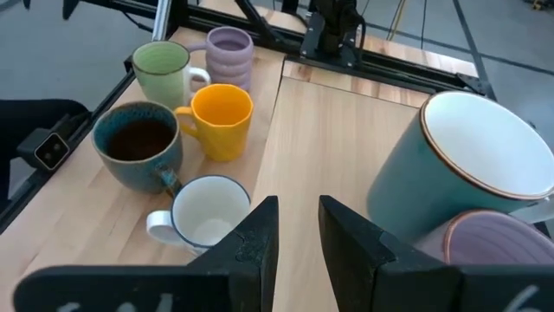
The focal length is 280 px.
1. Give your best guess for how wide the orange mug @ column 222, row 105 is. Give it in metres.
0.103 metres
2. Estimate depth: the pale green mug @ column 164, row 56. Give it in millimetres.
462 millimetres
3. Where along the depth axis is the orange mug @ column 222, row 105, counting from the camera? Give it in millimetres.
441 millimetres
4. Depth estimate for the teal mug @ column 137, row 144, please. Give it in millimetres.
396 millimetres
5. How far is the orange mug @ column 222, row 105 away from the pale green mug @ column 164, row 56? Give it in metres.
0.132 metres
